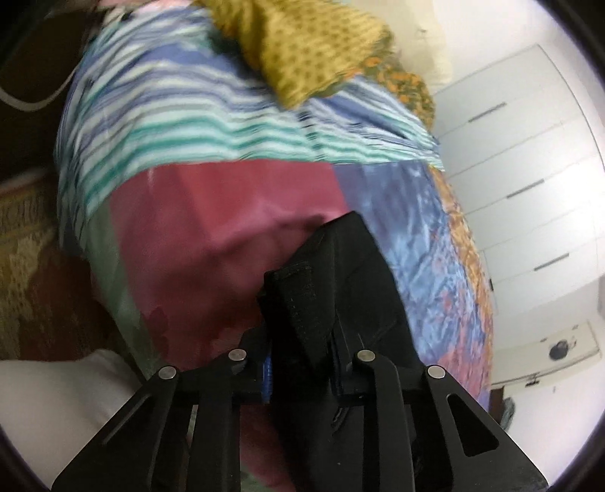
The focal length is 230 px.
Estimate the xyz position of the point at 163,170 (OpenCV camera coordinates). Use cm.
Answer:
(-8.7, -5.0, 12.5)

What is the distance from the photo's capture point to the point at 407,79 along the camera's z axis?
0.689 metres

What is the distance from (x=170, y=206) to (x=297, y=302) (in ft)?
0.312

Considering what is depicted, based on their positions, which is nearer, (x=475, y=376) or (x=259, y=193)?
(x=259, y=193)

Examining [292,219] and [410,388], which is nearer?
[410,388]

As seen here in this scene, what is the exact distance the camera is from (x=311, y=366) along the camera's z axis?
0.290 ft

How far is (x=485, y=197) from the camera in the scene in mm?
1678

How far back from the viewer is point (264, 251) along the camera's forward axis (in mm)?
159

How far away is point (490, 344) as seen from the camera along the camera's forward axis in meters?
0.949

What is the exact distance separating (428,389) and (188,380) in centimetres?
8.1

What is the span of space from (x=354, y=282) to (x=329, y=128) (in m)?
0.245

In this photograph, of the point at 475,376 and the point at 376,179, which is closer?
the point at 376,179

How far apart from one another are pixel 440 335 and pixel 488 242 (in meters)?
2.125

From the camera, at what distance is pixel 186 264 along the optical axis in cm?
12.1

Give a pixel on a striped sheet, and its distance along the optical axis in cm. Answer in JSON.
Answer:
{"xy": [188, 114], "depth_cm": 14.7}

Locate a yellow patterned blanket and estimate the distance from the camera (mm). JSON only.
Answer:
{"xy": [302, 48], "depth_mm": 207}

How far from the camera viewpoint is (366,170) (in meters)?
0.339

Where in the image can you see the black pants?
(333, 288)

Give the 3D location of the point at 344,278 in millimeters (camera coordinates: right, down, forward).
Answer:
(33, 21, 169)

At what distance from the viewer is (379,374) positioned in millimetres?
66
